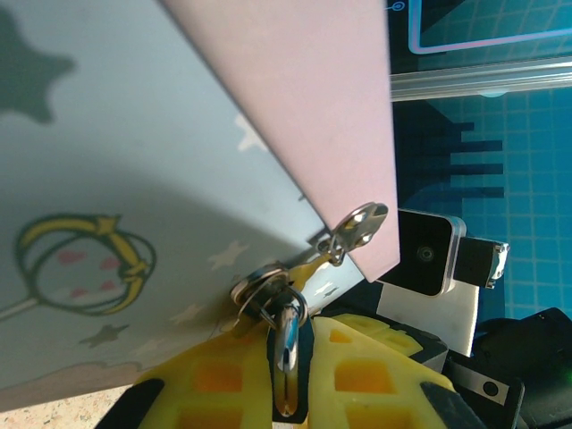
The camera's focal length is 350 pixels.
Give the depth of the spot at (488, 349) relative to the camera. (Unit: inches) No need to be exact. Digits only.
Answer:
8
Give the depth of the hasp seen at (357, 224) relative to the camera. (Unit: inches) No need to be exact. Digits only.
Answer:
3
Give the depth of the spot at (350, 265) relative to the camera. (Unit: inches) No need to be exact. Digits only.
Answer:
4
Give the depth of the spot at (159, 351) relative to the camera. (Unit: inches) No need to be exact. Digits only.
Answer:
3
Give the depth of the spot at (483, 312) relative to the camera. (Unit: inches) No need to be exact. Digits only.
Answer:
23
